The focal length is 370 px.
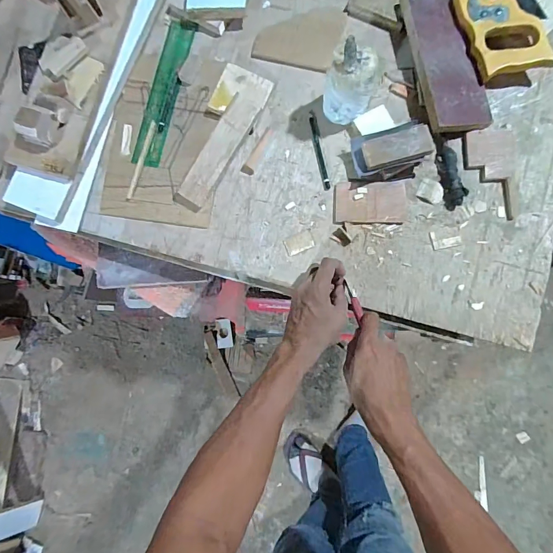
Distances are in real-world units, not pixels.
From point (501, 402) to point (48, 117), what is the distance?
4.407 feet

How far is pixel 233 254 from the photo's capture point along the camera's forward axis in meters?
0.56

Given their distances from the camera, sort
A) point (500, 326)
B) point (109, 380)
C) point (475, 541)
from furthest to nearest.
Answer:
point (109, 380) → point (500, 326) → point (475, 541)

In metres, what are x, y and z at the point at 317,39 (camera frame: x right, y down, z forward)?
(0.065, -0.378, 0.590)

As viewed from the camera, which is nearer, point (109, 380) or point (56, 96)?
point (56, 96)

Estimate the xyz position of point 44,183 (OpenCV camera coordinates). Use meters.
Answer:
(-0.361, -0.145, 0.575)

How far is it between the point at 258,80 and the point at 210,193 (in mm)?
194

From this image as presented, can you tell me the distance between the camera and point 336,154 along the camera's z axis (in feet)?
1.87

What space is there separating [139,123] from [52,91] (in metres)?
0.13

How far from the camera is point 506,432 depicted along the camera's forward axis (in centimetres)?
112.4

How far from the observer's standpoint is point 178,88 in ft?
1.95

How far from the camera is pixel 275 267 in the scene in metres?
0.56

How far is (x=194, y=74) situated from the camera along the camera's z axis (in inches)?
23.51

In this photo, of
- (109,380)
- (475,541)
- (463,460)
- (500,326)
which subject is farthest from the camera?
(109,380)

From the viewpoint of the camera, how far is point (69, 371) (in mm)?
1294

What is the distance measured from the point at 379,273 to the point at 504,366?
2.870ft

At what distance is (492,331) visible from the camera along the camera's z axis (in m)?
0.52

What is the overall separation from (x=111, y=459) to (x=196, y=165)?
3.728 feet

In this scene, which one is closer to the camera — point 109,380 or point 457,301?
point 457,301

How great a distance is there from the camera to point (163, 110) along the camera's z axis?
0.59 meters

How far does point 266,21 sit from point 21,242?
113.3 cm

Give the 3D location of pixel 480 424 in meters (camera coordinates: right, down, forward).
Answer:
(0.626, 0.453, 1.131)

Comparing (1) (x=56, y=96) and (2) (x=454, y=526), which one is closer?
(2) (x=454, y=526)
